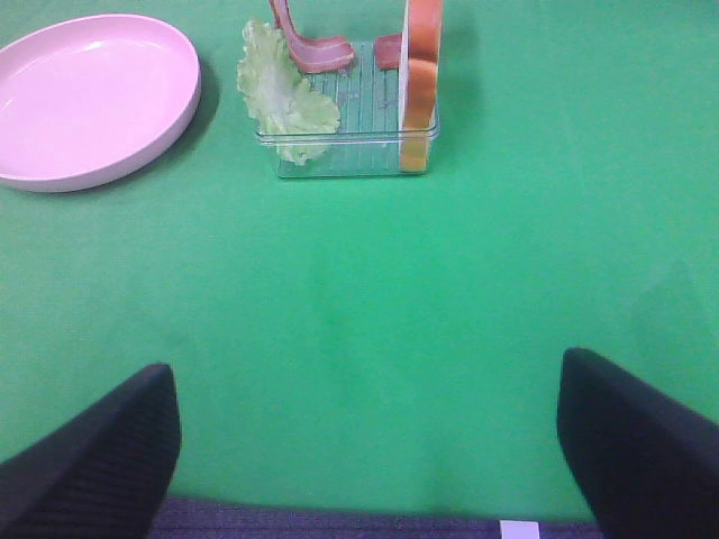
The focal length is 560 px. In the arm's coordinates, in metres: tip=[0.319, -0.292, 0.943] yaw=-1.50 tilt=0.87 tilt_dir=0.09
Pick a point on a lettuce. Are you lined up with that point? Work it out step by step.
Lettuce: pixel (283, 99)
Where the gripper would land if it went straight down: (358, 495)
Gap right in the image ≈ -0.057 m
Gap up in the image ≈ 0.289 m
Image right, in the arm's axes = (cos(yaw), sin(yaw)) = (cos(-1.50), sin(-1.50)) = (0.071, -0.997)
Image up, in the arm's axes = (-sin(yaw), cos(yaw)) = (0.997, 0.071)
Move = gap right * image right + gap up * image up = -0.057 * (0.071, -0.997) + 0.289 * (0.997, 0.071) = (0.284, 0.077) m
Target = tip + move = (0.319, -0.292) + (0.284, 0.077) = (0.603, -0.215) m
Distance to move = sqrt(0.284^2 + 0.077^2) = 0.294 m
Lined up (within 0.02 m)? 0.294 >= 0.02, so no
